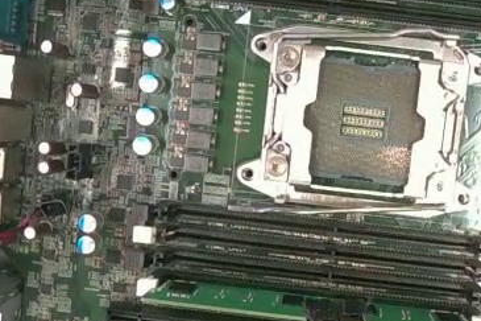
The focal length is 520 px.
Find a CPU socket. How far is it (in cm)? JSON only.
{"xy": [364, 107], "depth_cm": 22.3}
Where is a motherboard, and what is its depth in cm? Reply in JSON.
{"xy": [287, 103], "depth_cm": 21.9}
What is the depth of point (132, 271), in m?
0.231
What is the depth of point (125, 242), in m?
0.231
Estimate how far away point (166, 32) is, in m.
0.226
